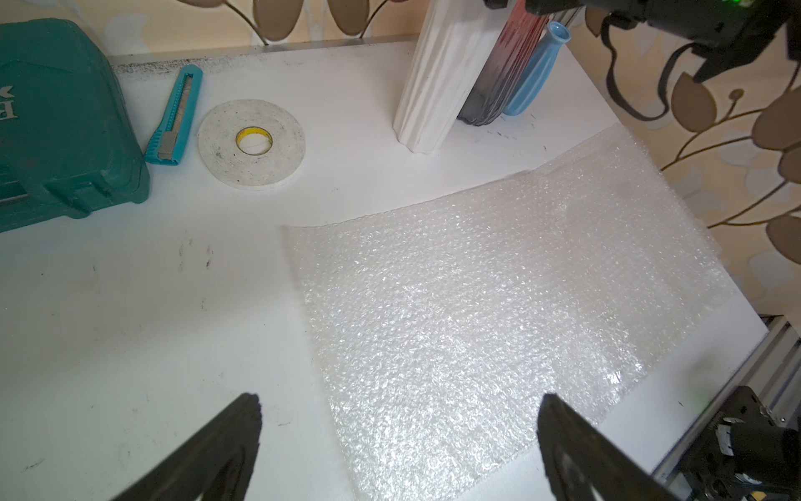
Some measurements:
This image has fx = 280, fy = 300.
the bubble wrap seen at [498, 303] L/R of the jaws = right
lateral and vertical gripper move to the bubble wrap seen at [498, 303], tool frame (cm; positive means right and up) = 13.1, -13.8
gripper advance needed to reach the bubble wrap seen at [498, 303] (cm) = 23.4
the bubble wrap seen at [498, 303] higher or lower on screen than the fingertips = higher
